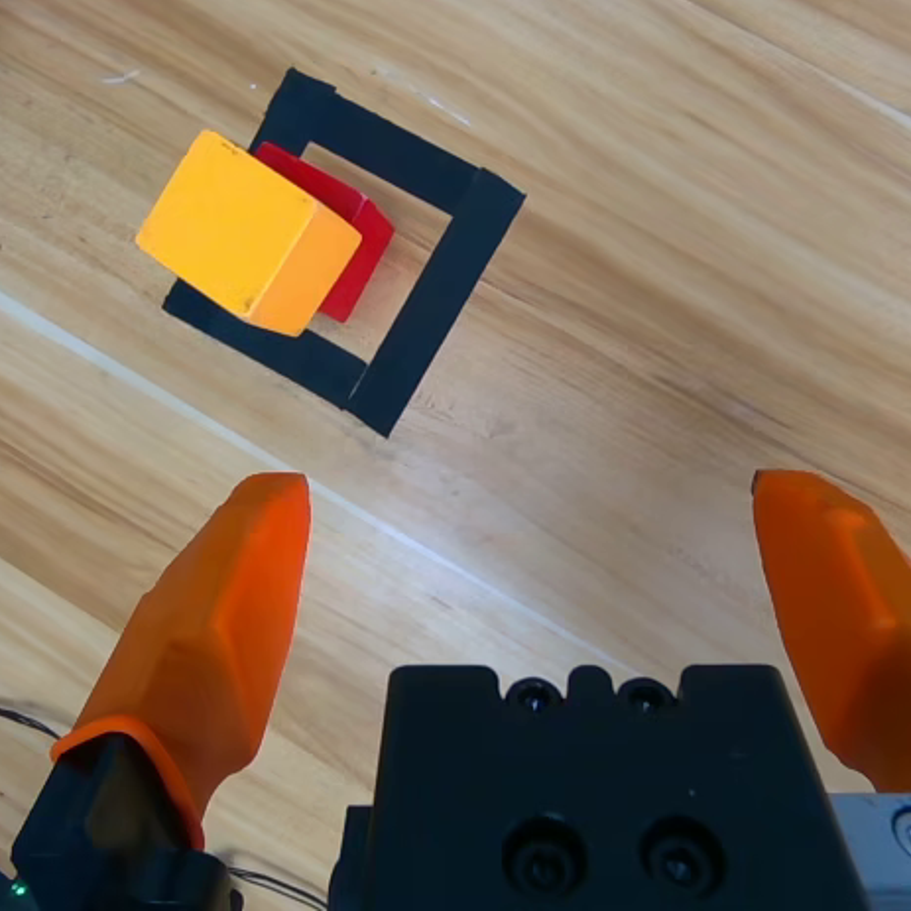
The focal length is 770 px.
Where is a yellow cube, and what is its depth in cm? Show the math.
Pixel: (233, 227)
Edge pixels: (208, 296), (286, 179)
Apparent size = sqrt((286 - 208)^2 + (296 - 179)^2) = 141 px
Physical size: about 3.9 cm
Depth = focal length * physical size / apparent size = 770 * 3.9 / 141 = 21.3 cm
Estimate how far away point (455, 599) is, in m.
0.286
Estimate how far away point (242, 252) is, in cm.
21.2
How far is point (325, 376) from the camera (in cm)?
28.9
